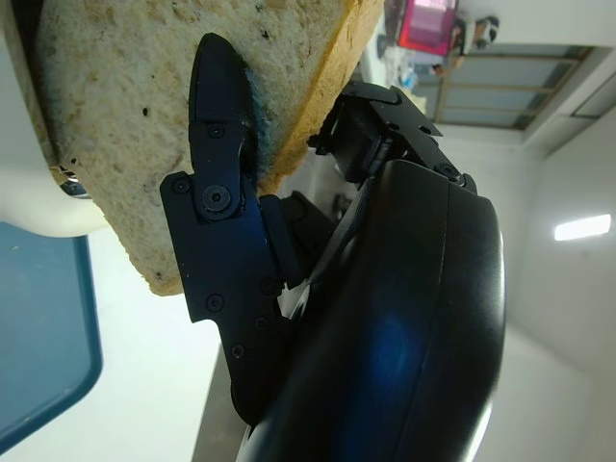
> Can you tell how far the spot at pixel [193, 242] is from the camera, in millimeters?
Approximately 74 mm
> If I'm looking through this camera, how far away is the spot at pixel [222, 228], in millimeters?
Approximately 74 mm
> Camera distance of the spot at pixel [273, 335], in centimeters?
Approximately 7.0 cm
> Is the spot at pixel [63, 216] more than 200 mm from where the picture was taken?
No
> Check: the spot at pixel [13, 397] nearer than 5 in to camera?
No
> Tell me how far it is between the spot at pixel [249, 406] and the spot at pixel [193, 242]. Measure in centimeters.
Approximately 4.1 cm
